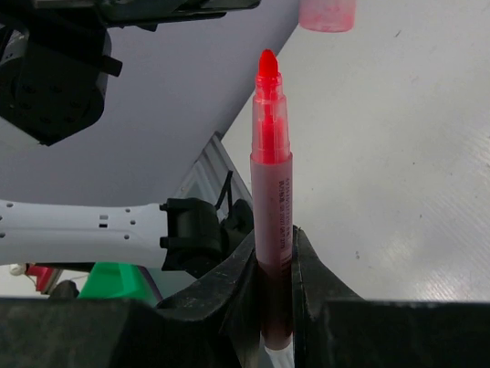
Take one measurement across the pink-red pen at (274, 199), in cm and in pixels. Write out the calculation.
Physical size ~ 1.0 cm
Edges: (253, 200), (291, 199)
Size in pixels = sqrt((291 - 253)**2 + (200 - 199)**2) = 38 px
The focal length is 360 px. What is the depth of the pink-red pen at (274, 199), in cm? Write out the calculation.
Depth = focal length * physical size / size in pixels = 360 * 1.0 / 38 = 9.5 cm
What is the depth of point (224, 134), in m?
0.728
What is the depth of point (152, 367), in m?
0.040
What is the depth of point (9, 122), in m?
0.219
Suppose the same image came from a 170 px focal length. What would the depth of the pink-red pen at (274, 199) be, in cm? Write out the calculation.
Depth = focal length * physical size / size in pixels = 170 * 1.0 / 38 = 4.5 cm
